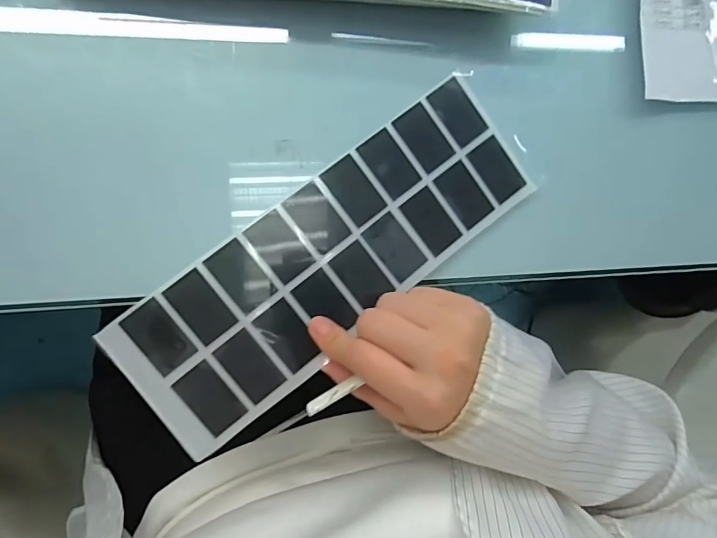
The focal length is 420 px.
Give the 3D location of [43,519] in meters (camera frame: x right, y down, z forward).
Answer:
(-0.372, 0.296, 0.497)

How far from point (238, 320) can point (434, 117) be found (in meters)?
0.18

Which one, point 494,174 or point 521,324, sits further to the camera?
point 521,324

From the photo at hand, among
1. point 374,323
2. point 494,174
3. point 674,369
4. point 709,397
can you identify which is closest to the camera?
point 374,323

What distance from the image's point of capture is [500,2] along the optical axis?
0.823 ft

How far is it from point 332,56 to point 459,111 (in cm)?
9.4

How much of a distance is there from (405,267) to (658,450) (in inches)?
8.64

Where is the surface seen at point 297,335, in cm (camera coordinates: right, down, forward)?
(-3.6, 4.0, 25.3)

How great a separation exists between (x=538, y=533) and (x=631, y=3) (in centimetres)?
35.0

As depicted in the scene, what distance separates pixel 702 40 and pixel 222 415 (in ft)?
1.37

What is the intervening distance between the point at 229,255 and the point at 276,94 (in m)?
0.12

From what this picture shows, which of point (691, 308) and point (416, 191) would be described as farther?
point (691, 308)

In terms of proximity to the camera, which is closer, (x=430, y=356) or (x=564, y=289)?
(x=430, y=356)

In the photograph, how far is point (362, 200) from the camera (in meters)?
0.26

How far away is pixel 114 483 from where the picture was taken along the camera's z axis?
334 mm

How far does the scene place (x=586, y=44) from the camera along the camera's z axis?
0.32 metres

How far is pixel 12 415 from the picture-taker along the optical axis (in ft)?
2.11

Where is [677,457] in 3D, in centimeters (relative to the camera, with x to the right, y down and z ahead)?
(21.8, 12.9, 28.8)

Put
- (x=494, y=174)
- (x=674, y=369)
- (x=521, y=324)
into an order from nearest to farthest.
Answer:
1. (x=494, y=174)
2. (x=674, y=369)
3. (x=521, y=324)

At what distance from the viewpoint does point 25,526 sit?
48.3 centimetres

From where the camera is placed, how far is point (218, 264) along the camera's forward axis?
248 mm

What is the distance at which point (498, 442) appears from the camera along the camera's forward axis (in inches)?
8.63

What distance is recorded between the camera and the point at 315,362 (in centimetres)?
25.3
